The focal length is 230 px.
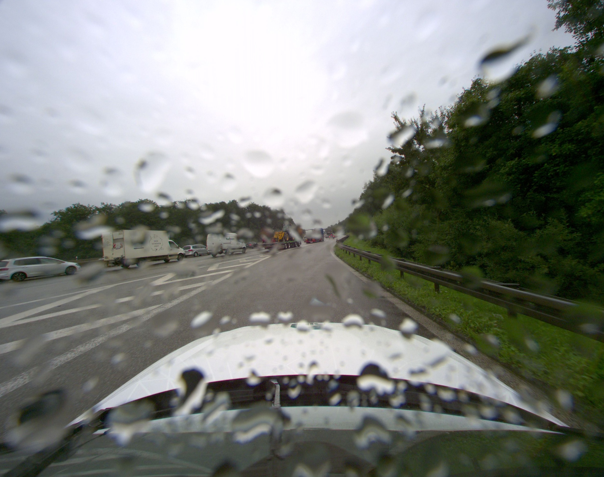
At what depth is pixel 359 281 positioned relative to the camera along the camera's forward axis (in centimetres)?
764

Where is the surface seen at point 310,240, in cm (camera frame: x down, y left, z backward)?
(81, -100, -5192)

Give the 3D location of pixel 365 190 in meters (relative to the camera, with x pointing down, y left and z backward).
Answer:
(-9.97, -12.58, -48.42)

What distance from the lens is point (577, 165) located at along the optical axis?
682cm

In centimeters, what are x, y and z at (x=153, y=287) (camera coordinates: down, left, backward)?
(170, 518, -766)

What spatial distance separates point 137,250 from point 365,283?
785 inches

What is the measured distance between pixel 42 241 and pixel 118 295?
9247 cm

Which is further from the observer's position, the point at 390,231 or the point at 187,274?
the point at 390,231

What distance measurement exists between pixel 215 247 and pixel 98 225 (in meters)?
76.2

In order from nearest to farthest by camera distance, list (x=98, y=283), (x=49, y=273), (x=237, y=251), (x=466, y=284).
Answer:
(x=466, y=284) → (x=98, y=283) → (x=49, y=273) → (x=237, y=251)

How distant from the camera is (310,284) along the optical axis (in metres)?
7.40

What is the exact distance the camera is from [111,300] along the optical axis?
6036mm

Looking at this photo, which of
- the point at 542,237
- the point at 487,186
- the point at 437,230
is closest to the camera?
the point at 542,237

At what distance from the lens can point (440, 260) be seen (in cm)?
1299

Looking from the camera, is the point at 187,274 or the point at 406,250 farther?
the point at 406,250

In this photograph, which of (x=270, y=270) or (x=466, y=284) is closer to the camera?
(x=466, y=284)

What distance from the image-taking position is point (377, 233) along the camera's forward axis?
23805mm

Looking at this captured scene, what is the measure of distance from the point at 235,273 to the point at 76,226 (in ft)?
294

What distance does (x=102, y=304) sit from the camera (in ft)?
18.6

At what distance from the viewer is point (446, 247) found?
11.9 m

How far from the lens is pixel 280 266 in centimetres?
1254

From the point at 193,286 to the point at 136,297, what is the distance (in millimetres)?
1566

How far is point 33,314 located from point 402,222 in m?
19.2
